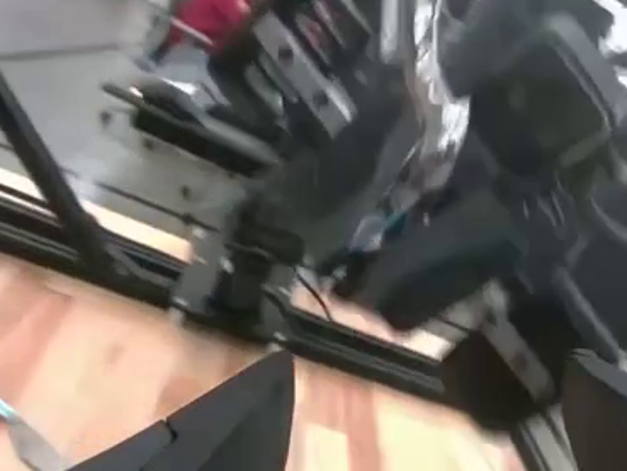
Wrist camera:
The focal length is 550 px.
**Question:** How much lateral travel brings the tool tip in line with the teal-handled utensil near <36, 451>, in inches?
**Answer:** 9.4 left

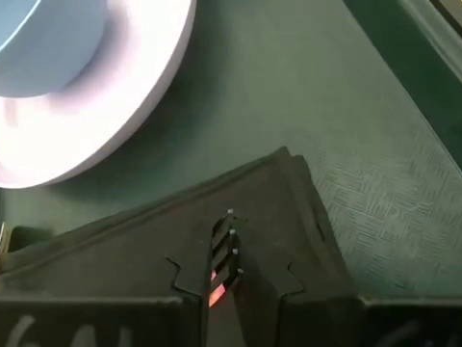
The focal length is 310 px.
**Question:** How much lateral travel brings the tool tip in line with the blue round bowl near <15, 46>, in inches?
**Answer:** 4.5 left

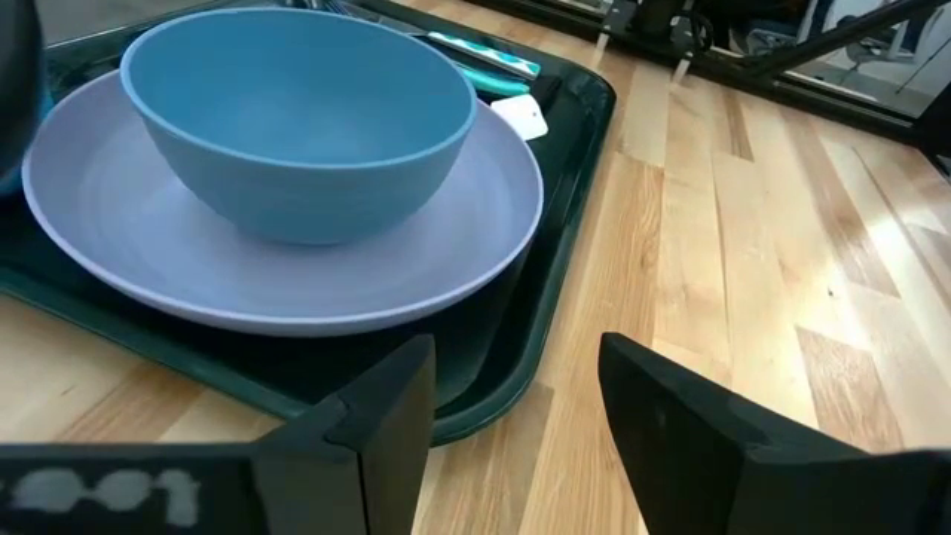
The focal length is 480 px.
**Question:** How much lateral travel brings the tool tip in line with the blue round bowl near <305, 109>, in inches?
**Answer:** 4.5 left

